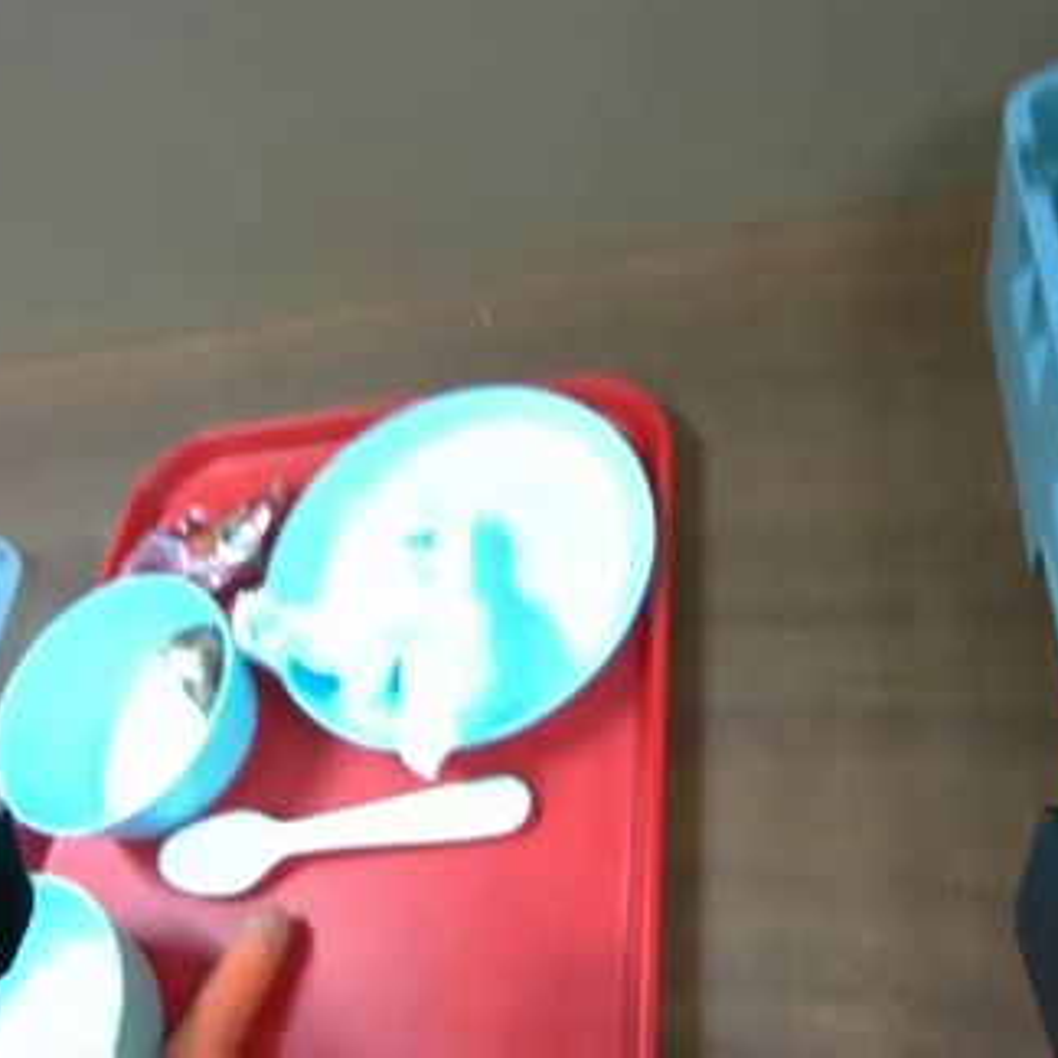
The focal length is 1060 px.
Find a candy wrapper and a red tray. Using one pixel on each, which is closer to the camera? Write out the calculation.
Candy wrapper: at (207, 550), depth ≈ 53.7 cm
Red tray: at (475, 948), depth ≈ 38.9 cm
Compare the depths: 38.9 < 53.7
Answer: red tray
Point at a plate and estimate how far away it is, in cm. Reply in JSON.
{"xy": [504, 455], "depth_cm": 51.0}
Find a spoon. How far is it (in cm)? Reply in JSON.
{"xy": [220, 850], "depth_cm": 43.6}
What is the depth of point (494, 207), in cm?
56.6
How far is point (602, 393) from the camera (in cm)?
51.4
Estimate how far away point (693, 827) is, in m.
0.390
